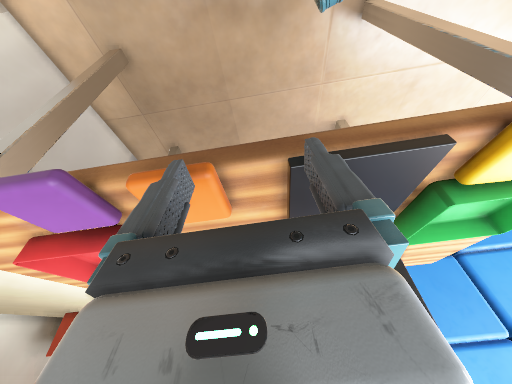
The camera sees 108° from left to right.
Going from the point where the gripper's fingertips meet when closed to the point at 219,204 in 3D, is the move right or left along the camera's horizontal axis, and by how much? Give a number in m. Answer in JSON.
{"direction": "left", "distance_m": 0.034}

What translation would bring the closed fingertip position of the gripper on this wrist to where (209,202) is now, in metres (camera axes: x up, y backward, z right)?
(-0.035, -0.056, -0.044)

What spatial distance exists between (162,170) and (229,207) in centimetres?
8.7

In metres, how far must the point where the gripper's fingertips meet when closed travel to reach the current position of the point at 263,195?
0.097

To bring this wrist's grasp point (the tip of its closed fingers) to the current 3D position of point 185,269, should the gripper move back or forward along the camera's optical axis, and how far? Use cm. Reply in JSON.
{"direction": "back", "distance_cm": 9.3}

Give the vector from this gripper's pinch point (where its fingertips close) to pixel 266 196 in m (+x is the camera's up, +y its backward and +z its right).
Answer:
(-0.029, -0.094, 0.022)

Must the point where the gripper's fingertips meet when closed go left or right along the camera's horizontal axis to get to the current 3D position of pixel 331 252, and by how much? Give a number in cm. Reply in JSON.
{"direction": "right", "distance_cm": 3.1}

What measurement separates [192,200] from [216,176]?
0.132ft

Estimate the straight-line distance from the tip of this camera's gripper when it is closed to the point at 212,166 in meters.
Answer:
0.047

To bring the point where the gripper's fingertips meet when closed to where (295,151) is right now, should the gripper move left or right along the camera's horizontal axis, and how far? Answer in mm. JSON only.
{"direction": "right", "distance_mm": 50}

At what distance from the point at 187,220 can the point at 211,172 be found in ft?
0.296

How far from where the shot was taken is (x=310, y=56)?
79.4cm

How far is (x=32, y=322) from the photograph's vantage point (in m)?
0.990

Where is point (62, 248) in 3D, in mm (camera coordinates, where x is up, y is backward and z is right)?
(-78, -256, -268)

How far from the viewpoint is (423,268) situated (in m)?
0.914

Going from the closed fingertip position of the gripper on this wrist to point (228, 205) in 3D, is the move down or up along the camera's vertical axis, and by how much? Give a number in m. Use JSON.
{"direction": "down", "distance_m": 0.039}

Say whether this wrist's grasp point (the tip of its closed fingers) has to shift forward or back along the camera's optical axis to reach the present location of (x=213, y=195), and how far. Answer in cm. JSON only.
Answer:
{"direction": "forward", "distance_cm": 4.7}

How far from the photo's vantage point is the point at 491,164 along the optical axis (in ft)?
0.645

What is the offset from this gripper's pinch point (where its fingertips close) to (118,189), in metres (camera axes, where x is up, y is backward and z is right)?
(-0.020, -0.060, -0.149)

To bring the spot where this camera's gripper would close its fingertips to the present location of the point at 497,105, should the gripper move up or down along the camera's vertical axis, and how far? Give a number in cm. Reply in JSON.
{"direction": "up", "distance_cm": 7.0}
